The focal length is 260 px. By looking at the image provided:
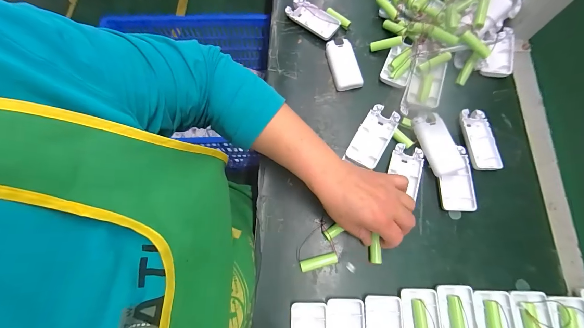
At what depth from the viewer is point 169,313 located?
0.194m

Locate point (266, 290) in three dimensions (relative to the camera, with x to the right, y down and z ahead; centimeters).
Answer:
(-3.4, 16.8, 34.3)

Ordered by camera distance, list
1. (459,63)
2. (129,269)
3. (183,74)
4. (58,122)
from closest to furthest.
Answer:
(58,122) → (129,269) → (183,74) → (459,63)

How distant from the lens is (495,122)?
0.405m

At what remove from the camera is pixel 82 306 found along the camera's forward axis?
16.5 cm

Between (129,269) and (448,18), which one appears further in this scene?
(448,18)

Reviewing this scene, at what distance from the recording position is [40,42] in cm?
17.5

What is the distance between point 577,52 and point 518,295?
36.1cm

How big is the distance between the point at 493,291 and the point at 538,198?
0.512 feet

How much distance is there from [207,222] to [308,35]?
364mm

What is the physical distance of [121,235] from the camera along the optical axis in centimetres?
19.1

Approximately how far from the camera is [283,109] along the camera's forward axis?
1.059 feet

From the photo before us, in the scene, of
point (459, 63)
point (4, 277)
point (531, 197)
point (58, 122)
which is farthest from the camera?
point (459, 63)

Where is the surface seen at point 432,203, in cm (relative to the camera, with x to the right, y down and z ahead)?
(20.1, 5.7, 37.4)

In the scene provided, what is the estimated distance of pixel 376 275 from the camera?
34.5 centimetres

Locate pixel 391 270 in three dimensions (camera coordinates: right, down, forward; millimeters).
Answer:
(133, 142, 347)

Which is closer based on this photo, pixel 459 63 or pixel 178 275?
pixel 178 275

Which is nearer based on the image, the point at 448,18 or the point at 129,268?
the point at 129,268

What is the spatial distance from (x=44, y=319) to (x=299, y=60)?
1.378 ft

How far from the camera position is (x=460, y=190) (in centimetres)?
36.4

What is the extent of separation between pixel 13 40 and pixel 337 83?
0.358m

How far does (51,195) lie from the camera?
0.161 meters

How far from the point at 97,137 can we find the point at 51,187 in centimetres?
4.2
